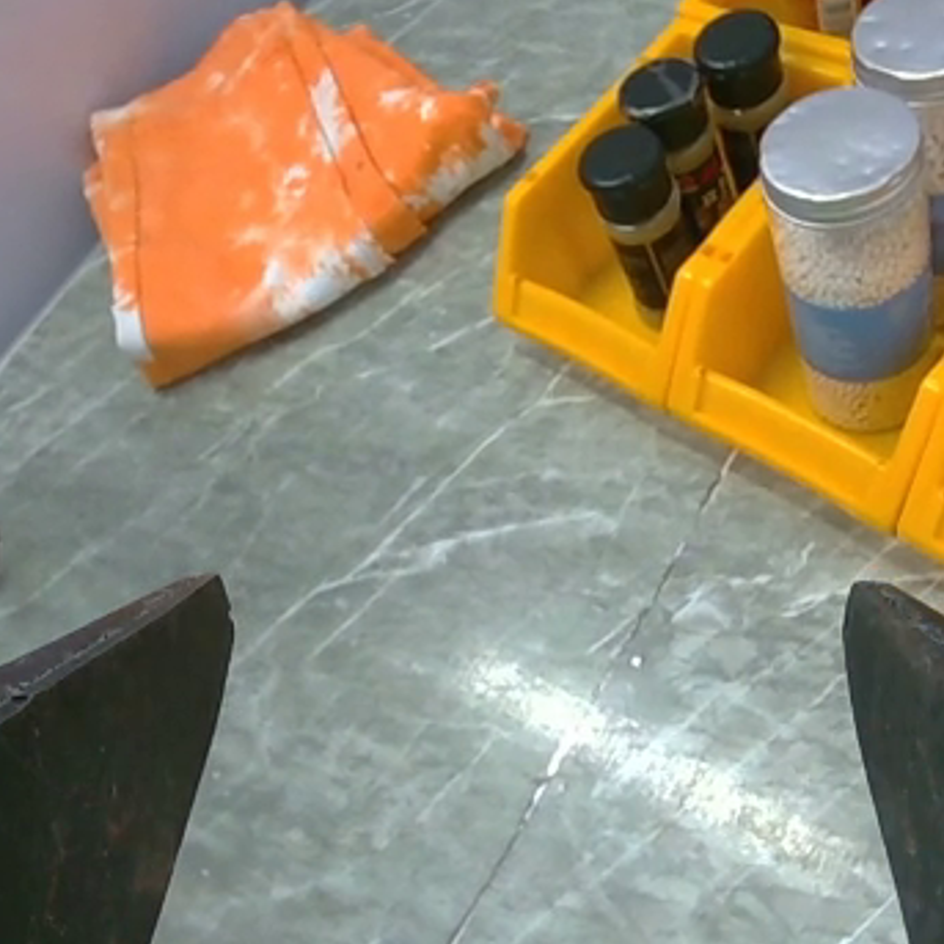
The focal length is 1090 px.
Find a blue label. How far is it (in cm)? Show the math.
Location: (857, 345)
Edge pixels: (798, 343), (929, 324)
Apparent span = √((929 - 798)² + (343 - 324)²) = 132 px
Physical span ≈ 5.2 cm
Depth = focal length · physical span / apparent span = 1090 · 5.2 / 132 = 42.9 cm
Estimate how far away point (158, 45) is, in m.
0.811
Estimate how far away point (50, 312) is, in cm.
74.3
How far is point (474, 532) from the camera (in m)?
0.536
